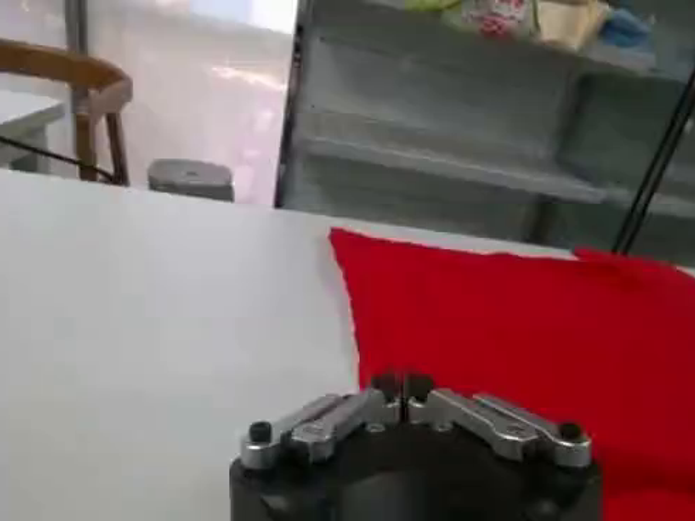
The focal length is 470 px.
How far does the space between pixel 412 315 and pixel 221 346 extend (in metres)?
0.146

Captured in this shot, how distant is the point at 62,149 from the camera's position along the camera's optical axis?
165.5cm

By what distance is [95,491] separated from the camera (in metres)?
0.194

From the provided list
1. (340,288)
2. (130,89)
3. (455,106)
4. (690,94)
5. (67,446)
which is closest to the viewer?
(67,446)

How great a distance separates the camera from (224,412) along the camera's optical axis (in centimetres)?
24.3

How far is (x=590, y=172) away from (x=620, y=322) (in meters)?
1.259

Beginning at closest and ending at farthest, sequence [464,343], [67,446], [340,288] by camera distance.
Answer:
1. [67,446]
2. [464,343]
3. [340,288]

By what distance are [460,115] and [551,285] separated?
1.201m

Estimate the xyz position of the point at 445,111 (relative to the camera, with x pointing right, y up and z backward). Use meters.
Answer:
(0.322, 0.490, -1.523)

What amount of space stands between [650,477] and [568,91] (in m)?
1.555

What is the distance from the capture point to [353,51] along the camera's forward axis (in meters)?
1.431

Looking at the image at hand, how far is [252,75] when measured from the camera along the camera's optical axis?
1.646 m

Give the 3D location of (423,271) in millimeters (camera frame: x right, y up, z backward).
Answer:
(72, -10, -433)

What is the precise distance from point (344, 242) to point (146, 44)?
1511 mm

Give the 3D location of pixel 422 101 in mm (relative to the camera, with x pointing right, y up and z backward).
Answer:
(244, 515, -1505)

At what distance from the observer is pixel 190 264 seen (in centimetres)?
37.6

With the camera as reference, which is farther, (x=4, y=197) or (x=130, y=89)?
(x=130, y=89)

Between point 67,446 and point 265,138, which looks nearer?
point 67,446

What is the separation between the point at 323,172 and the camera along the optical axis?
1.562m

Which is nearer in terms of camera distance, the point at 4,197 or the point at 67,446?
the point at 67,446

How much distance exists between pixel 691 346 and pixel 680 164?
1641 millimetres

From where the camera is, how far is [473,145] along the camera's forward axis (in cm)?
150.7

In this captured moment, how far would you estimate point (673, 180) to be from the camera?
5.455 feet
